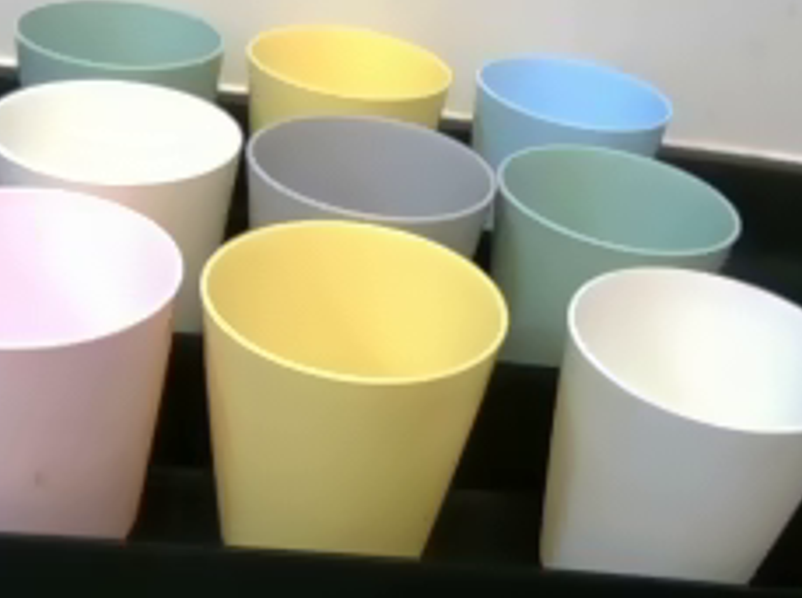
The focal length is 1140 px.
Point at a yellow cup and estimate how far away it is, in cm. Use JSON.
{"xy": [351, 316], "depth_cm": 30.3}
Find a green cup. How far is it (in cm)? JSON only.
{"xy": [642, 222], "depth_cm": 37.7}
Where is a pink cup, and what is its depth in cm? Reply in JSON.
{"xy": [12, 281], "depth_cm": 29.3}
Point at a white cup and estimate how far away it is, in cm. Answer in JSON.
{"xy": [712, 379], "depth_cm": 30.4}
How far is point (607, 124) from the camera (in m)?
0.445
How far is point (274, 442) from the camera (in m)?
0.259
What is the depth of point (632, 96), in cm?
44.9
